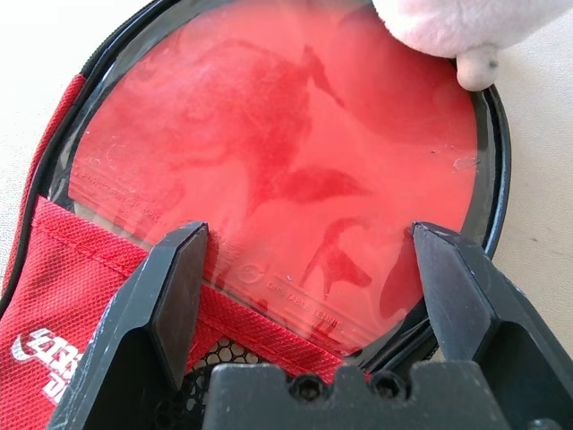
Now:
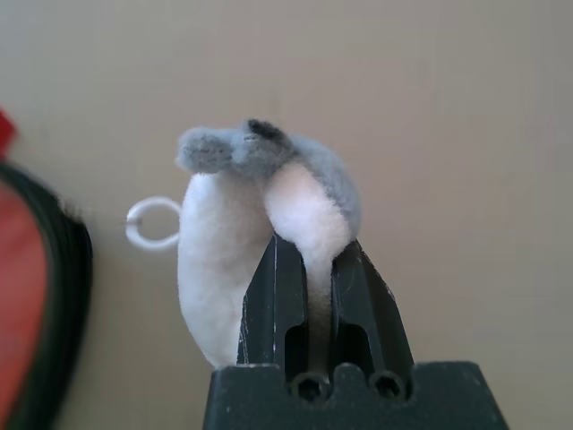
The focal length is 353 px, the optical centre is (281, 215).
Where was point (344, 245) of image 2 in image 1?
moved
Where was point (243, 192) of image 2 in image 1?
out of view
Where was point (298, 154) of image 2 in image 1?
out of view
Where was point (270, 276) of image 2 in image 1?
on the gripper
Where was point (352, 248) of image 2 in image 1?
on the gripper
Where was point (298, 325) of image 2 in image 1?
on the gripper
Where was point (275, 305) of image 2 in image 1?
on the gripper
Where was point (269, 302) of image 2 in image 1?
on the gripper
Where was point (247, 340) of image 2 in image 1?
on the gripper
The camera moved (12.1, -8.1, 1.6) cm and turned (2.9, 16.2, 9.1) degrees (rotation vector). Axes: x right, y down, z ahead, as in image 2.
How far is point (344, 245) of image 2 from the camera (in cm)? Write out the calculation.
In image 1: it moved, so can't triangulate
Depth by eye ≈ 10.2 cm
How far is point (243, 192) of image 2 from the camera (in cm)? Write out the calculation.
In image 1: out of view, so can't triangulate
Depth by eye ≈ 11.2 cm
